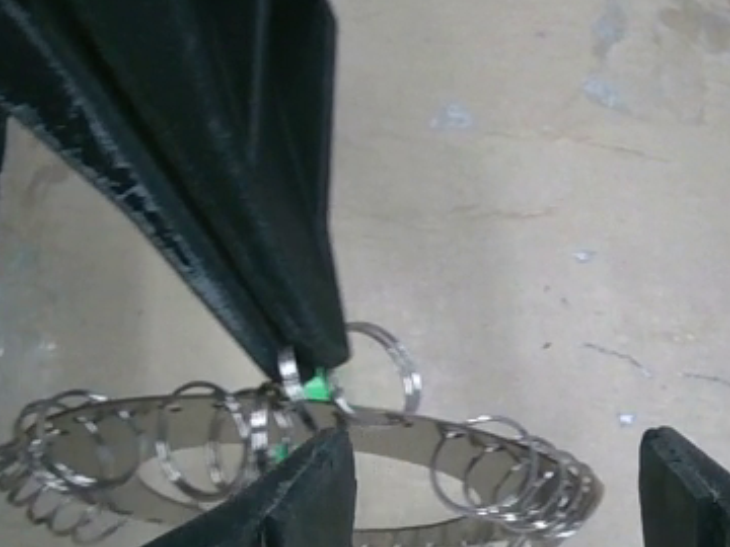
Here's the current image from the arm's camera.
<question>How far is the spot at (122, 57) from the spot at (47, 319)?
A: 14.5 cm
B: 9.7 cm
C: 21.6 cm</question>
<answer>C</answer>
<question>How far is the spot at (363, 306) from the spot at (585, 359)?
A: 4.4 cm
B: 16.7 cm
C: 8.6 cm</question>
<answer>C</answer>
<question>How far is the spot at (518, 246) from the spot at (270, 63)?
A: 18.8 cm
B: 37.8 cm
C: 4.6 cm
D: 9.3 cm</question>
<answer>A</answer>
<question>checking depth order, the spot at (390, 527) or the spot at (122, 57) nearer the camera?
A: the spot at (122, 57)
B: the spot at (390, 527)</question>
<answer>A</answer>
<question>Give the depth of the spot at (363, 306) relative to the camera.
A: 62.6 cm
B: 33.9 cm</question>
<answer>B</answer>
<question>Which is nearer to the camera, would you say: the spot at (270, 63) or the spot at (585, 359)?
A: the spot at (585, 359)
B: the spot at (270, 63)</question>
<answer>B</answer>
<question>Find the depth of the spot at (518, 246).
A: 35.1 cm
B: 51.9 cm</question>
<answer>A</answer>
